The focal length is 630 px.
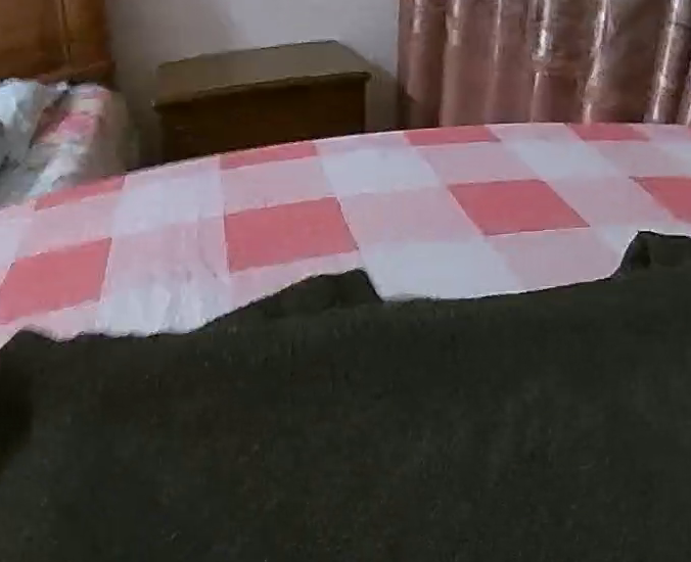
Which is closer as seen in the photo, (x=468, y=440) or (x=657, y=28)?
(x=468, y=440)

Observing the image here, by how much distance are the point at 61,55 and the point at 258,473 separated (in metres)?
1.515

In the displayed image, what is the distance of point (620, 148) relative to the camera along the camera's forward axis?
0.375 metres

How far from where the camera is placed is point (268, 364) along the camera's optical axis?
0.175 metres

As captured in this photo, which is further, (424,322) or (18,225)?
(18,225)

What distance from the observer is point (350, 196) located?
313 mm

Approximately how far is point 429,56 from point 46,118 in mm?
838

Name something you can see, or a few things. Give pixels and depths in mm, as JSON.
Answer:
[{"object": "pink-and-white checked cloth", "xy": [278, 234], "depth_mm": 284}, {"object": "nightstand", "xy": [263, 96], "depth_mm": 1315}, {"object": "dark grey knitted garment", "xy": [442, 438], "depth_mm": 149}]

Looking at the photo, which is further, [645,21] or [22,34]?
[22,34]

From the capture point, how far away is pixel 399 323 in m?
0.188

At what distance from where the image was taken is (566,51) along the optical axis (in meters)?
0.885

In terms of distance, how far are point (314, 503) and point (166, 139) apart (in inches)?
50.79

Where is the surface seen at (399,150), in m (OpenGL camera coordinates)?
(0.029, 0.076, -0.361)

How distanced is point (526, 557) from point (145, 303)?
0.599ft

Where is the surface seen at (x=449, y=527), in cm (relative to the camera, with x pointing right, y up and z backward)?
(2.2, -5.3, -12.6)

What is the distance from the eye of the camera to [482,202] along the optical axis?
304 mm

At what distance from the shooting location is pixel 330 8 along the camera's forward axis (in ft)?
5.112

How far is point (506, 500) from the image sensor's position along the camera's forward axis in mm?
131
